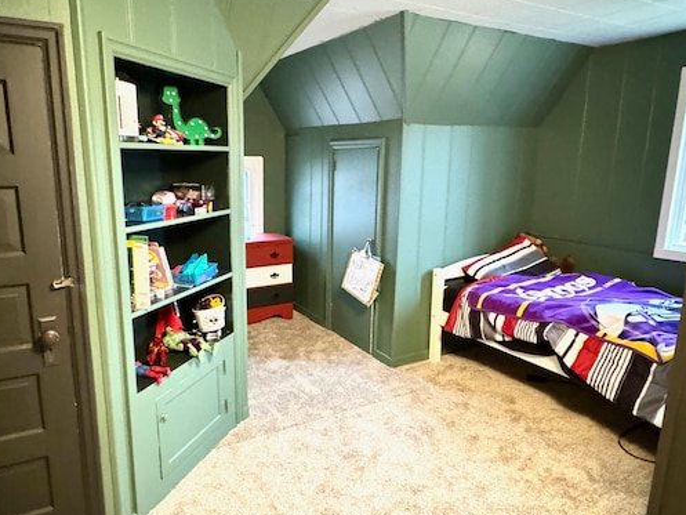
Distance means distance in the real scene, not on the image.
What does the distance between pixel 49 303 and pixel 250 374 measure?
1738 mm

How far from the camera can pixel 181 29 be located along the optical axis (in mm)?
1917

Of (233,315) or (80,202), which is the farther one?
(233,315)

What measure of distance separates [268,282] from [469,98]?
207 centimetres

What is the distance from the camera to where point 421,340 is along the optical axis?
347 centimetres

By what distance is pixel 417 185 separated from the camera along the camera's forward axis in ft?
10.7

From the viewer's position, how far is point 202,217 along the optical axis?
217 centimetres

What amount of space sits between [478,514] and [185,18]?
228 cm

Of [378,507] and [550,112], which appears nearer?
[378,507]

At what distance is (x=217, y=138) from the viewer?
2.28m

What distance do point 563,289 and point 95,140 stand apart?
2.74 metres

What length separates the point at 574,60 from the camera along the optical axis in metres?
3.44

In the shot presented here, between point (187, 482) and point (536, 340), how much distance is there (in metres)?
1.94

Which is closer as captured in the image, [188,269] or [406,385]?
[188,269]

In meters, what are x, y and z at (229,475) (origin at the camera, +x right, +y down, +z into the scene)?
(-0.51, 0.98, 2.17)

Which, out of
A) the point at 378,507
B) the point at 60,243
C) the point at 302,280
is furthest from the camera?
the point at 302,280

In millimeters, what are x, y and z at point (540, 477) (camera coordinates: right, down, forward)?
(875, 978, 2238)

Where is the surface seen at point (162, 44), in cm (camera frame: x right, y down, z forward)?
(-67, -79, 181)

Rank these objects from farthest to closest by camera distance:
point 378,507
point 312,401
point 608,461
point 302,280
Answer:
point 302,280 → point 312,401 → point 608,461 → point 378,507

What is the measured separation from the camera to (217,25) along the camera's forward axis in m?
2.14

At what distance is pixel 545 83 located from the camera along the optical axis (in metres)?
3.48

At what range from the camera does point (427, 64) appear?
2855 mm

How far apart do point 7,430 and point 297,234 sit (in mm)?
2986
